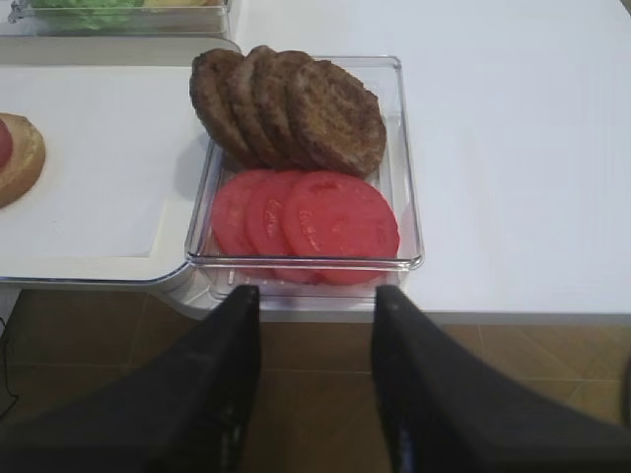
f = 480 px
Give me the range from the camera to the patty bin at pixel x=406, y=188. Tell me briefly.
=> Along the camera's viewing axis, the patty bin at pixel x=406, y=188 is 0.361 m out.
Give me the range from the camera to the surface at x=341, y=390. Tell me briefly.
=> Along the camera's viewing axis, the surface at x=341, y=390 is 1.054 m out.
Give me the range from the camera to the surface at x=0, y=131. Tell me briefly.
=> Along the camera's viewing axis, the surface at x=0, y=131 is 0.352 m out.
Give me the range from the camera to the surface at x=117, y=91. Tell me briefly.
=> Along the camera's viewing axis, the surface at x=117, y=91 is 0.427 m out.
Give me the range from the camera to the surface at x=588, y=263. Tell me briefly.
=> Along the camera's viewing axis, the surface at x=588, y=263 is 0.322 m out.
